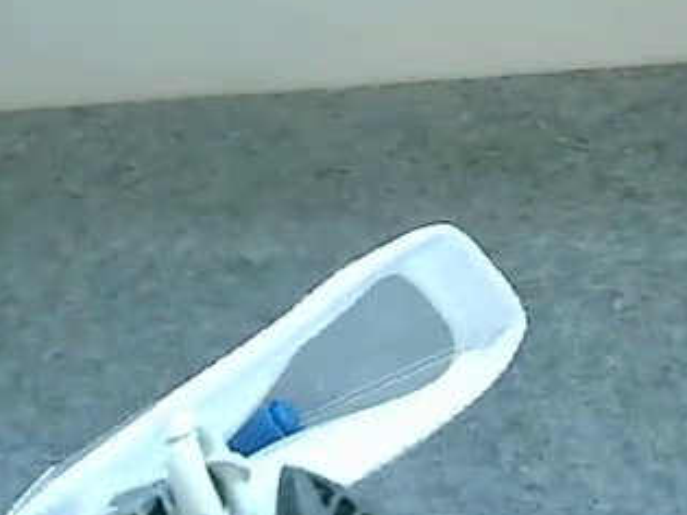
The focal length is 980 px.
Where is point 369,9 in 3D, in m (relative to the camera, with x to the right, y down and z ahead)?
(0.013, -0.124, 0.501)

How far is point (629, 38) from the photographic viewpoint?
19.77 inches

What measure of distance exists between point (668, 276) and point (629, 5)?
6.28 inches

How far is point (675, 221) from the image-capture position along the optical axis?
42.5 cm

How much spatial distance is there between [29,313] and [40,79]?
0.163 m

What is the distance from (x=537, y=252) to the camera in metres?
0.421

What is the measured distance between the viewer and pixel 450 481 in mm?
341

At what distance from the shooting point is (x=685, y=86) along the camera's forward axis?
0.497 meters

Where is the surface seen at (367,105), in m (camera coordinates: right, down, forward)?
(0.013, -0.079, 0.520)

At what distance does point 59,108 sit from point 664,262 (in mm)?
339

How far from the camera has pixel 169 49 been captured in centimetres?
52.3

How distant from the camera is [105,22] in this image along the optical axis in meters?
0.515

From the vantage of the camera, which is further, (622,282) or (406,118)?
(406,118)

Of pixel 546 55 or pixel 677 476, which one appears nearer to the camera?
pixel 677 476

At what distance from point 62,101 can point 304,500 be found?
47.6cm

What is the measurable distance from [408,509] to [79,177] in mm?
267

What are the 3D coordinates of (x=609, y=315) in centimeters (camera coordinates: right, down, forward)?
(10.4, 2.3, 38.8)

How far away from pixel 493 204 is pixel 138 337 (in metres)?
0.169

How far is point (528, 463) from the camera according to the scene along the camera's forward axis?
34.1 centimetres

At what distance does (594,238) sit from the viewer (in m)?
0.423
